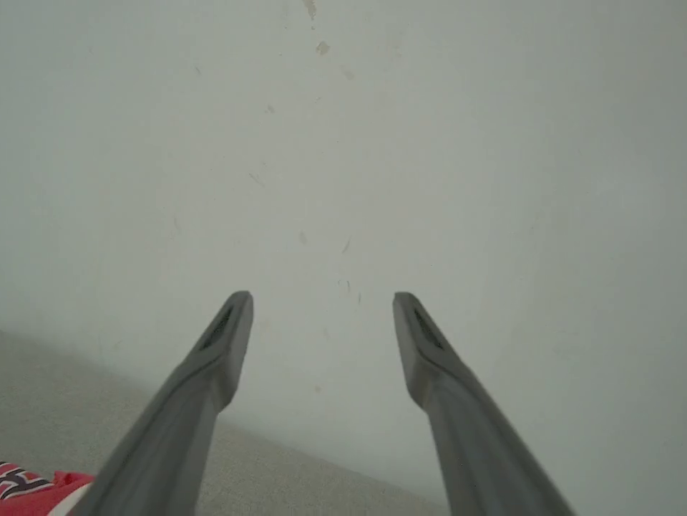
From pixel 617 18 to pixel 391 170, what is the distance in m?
0.284

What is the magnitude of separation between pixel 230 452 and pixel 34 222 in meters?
0.529

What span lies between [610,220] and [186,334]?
60.0cm

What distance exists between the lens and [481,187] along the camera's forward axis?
43.1 centimetres

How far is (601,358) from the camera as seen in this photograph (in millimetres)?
441

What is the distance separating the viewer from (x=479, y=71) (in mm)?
407

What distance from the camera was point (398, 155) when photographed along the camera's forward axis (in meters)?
0.442

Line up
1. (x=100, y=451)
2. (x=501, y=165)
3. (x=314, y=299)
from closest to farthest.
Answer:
(x=100, y=451)
(x=501, y=165)
(x=314, y=299)

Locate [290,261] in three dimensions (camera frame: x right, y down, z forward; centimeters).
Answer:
(-7.4, 0.5, 49.7)

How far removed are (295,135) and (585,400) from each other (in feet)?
1.658

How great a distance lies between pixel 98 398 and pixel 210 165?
342 millimetres

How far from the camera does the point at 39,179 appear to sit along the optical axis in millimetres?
561

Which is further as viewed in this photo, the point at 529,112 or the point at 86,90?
the point at 86,90

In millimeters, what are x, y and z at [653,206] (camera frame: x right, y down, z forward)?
(349, -58, 400)

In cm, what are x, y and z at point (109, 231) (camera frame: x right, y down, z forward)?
(-37.8, -4.2, 55.0)

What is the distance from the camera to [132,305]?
0.567 metres

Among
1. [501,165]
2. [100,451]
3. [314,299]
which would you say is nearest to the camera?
[100,451]

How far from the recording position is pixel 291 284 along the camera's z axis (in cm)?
50.4

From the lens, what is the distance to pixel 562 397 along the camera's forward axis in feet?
1.506

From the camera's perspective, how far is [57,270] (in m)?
0.587

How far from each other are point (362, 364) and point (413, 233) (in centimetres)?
20.0

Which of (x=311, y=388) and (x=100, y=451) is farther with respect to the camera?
(x=311, y=388)

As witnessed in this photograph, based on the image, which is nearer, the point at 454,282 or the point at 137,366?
the point at 454,282
